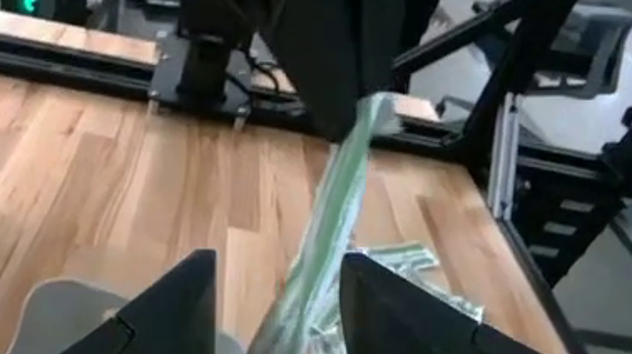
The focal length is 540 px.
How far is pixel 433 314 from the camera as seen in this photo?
8.0 cm

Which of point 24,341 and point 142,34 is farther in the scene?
point 142,34

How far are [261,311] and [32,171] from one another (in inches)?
10.36

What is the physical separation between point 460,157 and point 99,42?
1.725 feet

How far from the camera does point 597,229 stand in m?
0.823

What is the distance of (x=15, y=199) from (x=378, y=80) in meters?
0.437

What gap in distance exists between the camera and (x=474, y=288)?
55.2 centimetres

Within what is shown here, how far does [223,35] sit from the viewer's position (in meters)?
0.621

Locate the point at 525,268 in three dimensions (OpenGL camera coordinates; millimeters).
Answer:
(219, -97, -609)

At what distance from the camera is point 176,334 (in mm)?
68

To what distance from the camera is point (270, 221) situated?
21.37 inches

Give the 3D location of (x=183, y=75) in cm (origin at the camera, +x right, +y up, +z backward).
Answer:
(-16.6, 12.6, -66.1)

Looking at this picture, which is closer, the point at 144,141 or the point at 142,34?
the point at 144,141

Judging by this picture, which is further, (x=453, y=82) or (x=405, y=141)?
(x=453, y=82)

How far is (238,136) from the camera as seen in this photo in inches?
25.88

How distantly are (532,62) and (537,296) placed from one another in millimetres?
277

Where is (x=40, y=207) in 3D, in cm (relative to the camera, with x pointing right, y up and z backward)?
(-24.9, -2.8, -45.9)

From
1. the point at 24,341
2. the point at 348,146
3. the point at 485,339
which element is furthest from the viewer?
the point at 24,341

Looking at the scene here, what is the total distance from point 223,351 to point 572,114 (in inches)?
110.82

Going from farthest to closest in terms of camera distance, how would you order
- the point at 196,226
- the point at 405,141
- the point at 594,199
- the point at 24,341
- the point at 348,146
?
the point at 594,199 > the point at 405,141 > the point at 196,226 > the point at 24,341 > the point at 348,146

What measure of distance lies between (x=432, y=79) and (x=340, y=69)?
2687 mm

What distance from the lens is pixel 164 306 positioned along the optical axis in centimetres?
7.7

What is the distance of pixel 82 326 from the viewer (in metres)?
0.323
